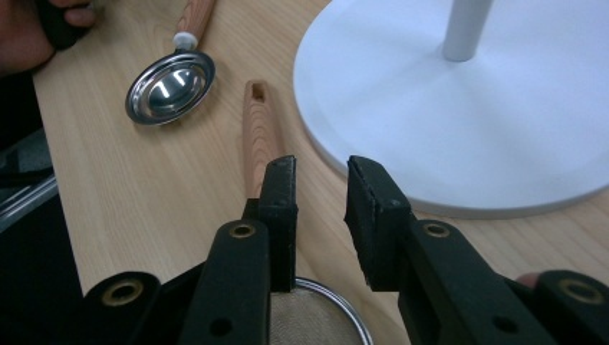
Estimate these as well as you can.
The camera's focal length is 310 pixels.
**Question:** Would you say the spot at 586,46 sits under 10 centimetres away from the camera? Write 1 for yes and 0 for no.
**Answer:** 0

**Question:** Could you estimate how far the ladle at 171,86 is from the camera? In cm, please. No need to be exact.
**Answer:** 23 centimetres.

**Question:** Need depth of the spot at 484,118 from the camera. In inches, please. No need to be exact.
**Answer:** 7 inches.

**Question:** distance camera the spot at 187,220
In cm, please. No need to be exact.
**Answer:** 19 centimetres.

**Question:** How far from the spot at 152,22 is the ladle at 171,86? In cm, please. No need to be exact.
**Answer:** 12 centimetres.

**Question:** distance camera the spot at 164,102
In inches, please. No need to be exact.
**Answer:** 9 inches.

